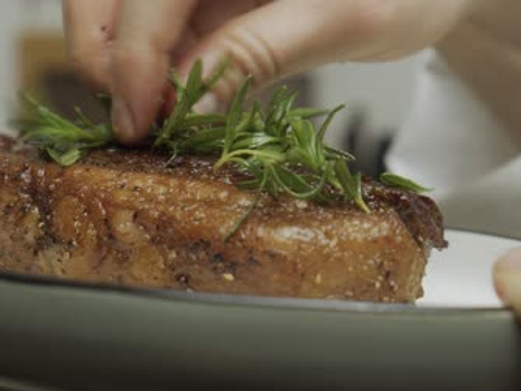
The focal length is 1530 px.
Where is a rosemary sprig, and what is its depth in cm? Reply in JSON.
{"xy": [230, 139], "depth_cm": 48.3}
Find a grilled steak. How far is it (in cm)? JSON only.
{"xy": [173, 228], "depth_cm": 46.3}
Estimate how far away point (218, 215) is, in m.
0.46
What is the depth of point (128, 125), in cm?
52.8
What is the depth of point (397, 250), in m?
0.46
